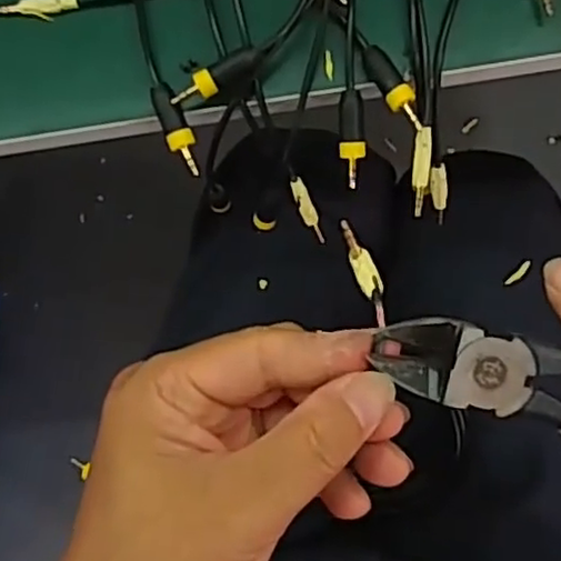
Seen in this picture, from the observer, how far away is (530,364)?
0.736 feet

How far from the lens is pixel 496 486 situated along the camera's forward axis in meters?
0.42

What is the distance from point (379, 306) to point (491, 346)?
0.04m

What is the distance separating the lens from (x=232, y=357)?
0.23m

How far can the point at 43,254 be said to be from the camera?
109.3 cm

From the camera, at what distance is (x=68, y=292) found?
111.3cm

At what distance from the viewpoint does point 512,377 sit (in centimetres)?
22.5

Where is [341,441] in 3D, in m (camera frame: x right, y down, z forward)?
(0.017, 0.045, 0.214)

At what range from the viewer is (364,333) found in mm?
229

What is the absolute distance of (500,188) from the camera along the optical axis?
19.12 inches

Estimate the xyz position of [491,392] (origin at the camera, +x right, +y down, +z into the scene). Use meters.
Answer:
(0.063, 0.033, 0.226)

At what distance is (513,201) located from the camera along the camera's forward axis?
486mm

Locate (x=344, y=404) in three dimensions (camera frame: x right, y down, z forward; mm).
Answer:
(19, 35, 218)

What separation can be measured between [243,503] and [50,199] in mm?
948

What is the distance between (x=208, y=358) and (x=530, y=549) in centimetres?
27.1
